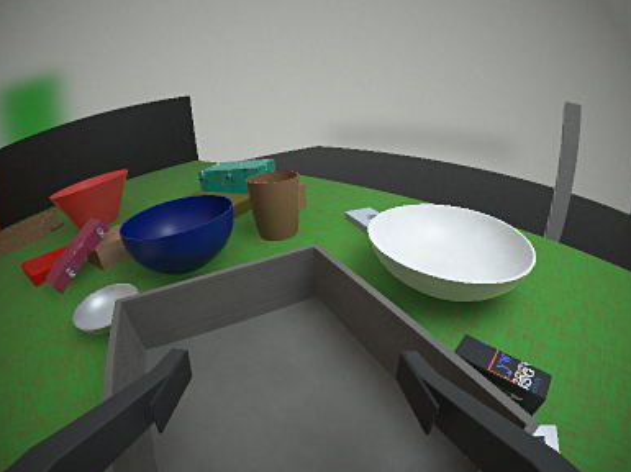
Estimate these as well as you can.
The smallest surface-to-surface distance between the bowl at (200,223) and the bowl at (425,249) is 0.16 metres.
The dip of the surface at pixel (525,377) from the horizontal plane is 1°.
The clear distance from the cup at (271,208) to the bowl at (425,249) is 0.11 metres.
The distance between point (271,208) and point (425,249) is 0.21 metres.
